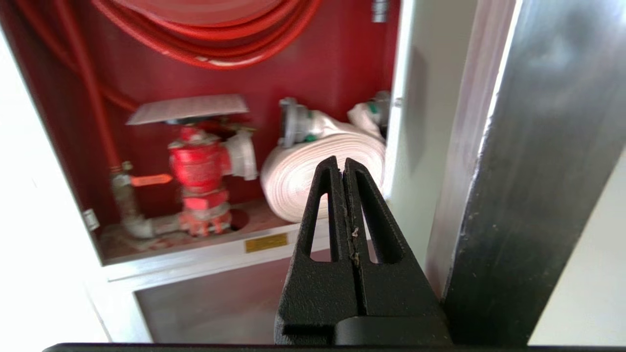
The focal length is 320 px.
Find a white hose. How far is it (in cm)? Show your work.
Pixel: (290, 165)
Edge pixels: (261, 185), (379, 136)
Apparent size = √((379 - 261)² + (185 - 136)²) = 128 px
True size ≈ 28.0 cm
Distance from the camera = focal length × true size / apparent size = 320 × 28.0 / 128 = 70.0 cm
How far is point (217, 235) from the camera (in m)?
0.674
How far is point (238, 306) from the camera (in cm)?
73.8
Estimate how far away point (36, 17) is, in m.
0.467
